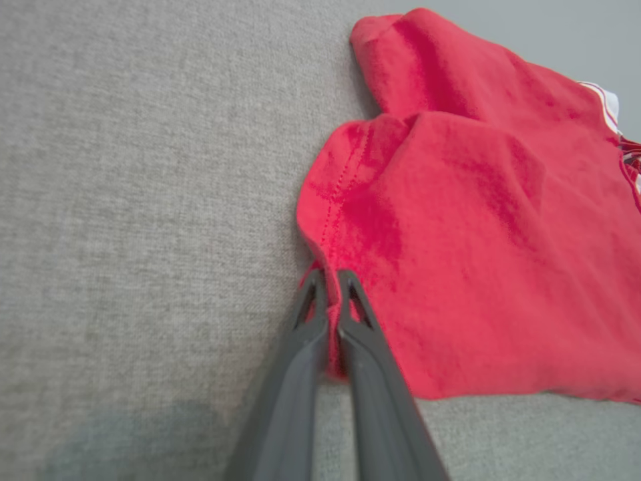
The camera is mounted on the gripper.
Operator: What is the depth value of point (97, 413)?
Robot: I'd estimate 76 millimeters.
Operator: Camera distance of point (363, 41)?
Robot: Roughly 164 millimeters from the viewpoint.
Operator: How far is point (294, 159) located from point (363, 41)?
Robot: Close to 85 millimeters.
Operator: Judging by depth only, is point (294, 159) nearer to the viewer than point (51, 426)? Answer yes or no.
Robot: no
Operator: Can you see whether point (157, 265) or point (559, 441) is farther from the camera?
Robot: Point (559, 441) sits farther back.
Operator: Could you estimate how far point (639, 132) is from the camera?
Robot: Roughly 850 millimeters.
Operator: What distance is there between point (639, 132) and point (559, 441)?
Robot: It's about 1136 millimeters.
